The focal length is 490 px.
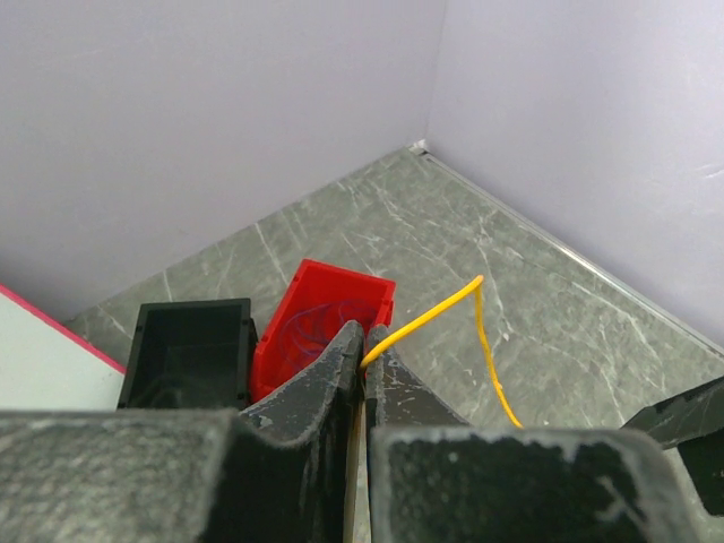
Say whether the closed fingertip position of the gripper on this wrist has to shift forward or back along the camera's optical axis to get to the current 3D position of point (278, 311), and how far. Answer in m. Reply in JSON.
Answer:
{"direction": "forward", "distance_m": 0.406}

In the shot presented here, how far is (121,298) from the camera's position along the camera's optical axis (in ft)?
2.16

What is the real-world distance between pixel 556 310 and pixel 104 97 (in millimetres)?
608

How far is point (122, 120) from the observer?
53.8 cm

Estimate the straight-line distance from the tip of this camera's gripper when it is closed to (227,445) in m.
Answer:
0.12

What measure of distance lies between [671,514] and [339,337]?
0.10 meters

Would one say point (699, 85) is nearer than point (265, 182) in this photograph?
Yes

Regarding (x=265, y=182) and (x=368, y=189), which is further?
(x=368, y=189)

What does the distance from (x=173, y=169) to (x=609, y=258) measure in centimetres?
65.1

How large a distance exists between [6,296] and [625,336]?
72.2 cm

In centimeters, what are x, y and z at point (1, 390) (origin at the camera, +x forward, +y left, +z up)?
(45.5, 32.6, -10.8)

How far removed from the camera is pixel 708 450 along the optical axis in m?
0.23

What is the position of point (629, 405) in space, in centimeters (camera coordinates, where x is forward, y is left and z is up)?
(58.1, -33.0, -16.5)

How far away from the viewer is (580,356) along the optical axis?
2.050 ft

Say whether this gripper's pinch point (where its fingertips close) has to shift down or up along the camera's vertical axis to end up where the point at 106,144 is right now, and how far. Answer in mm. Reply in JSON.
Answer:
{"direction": "up", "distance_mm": 157}

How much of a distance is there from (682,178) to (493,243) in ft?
0.88

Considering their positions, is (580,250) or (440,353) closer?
(440,353)

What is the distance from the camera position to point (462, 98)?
0.82 meters

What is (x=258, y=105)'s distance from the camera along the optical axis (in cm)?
64.4

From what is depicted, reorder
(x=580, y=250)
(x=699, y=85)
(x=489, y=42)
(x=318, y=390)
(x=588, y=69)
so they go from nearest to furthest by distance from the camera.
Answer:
1. (x=318, y=390)
2. (x=699, y=85)
3. (x=588, y=69)
4. (x=489, y=42)
5. (x=580, y=250)

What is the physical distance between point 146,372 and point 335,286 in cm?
23.2

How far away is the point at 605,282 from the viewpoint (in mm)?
713

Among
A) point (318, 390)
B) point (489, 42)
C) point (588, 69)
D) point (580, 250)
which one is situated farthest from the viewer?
point (580, 250)

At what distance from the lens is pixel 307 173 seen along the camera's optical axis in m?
0.78

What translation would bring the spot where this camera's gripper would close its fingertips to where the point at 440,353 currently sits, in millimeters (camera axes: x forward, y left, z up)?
(471, -99, -87)

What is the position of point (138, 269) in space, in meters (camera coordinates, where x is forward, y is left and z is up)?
(0.668, 0.298, 0.002)

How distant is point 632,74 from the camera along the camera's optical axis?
60.0cm
